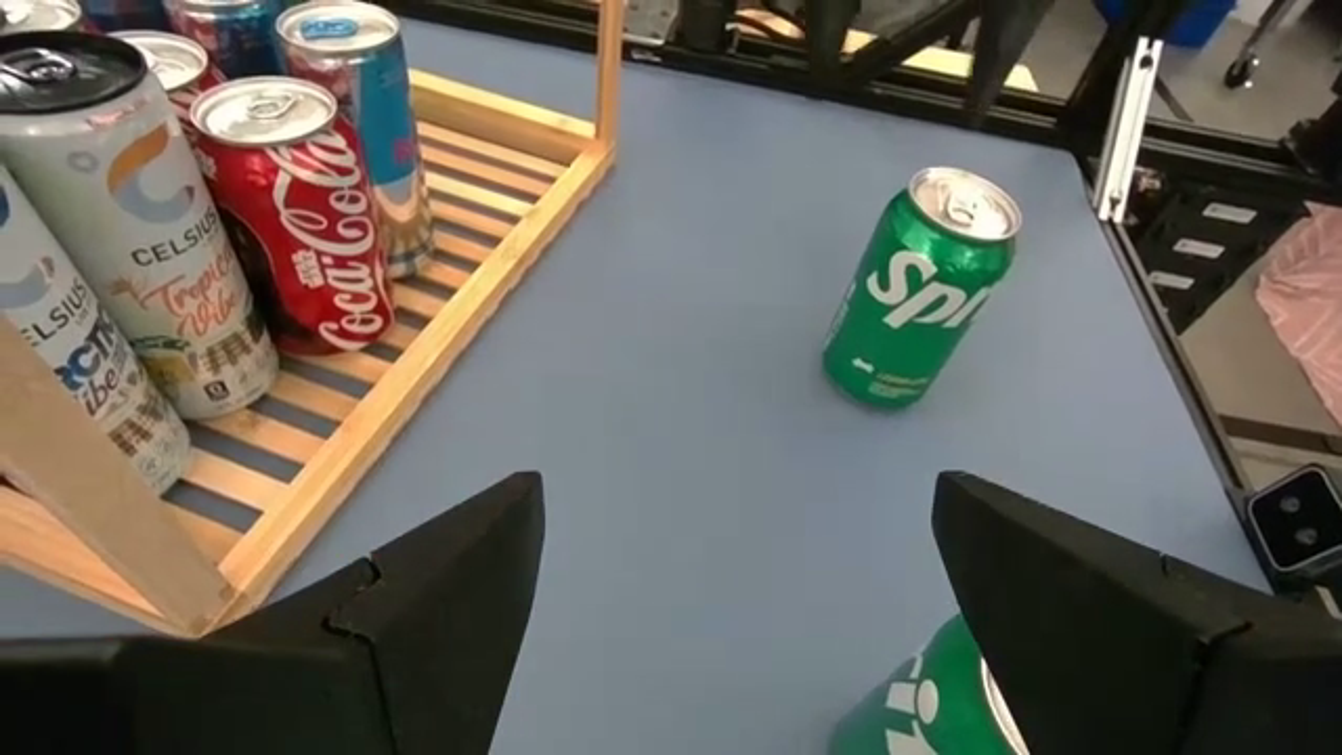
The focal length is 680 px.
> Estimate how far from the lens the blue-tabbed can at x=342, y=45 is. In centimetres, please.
30.3 cm.
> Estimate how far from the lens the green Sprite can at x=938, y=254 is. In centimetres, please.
31.1 cm.
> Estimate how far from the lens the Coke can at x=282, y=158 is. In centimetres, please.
27.2 cm.
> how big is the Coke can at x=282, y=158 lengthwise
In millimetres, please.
127 mm.
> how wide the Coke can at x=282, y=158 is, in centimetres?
6.0 cm.
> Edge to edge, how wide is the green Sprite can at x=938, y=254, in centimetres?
6.1 cm.
